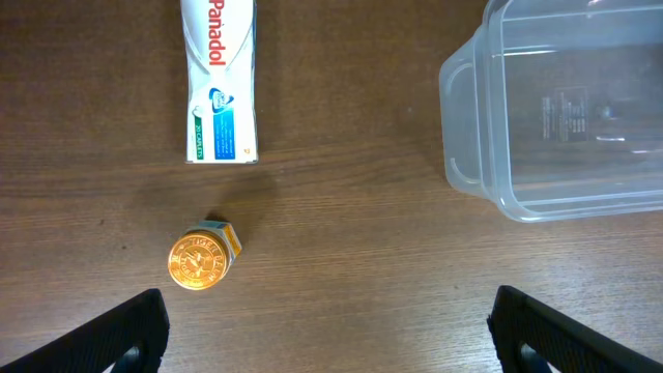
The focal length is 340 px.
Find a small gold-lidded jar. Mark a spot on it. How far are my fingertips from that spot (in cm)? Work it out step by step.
Where the fingertips would meet: pixel (329, 306), depth ≈ 9.5 cm
Small gold-lidded jar: pixel (205, 250), depth ≈ 22.1 cm
Forward = object depth - fingertip depth = 22.1 - 9.5 = 12.6 cm
Right of the fingertips ≈ -8.3 cm
Down from the fingertips ≈ 0.8 cm
Distance = √(forward² + right² + down²) = √(12.6² + (-8.3)² + 0.8²) = 15.1 cm
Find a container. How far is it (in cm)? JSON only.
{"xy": [551, 82], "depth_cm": 28.9}
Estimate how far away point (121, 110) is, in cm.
26.2
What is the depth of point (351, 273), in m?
0.286
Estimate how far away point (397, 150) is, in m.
0.283
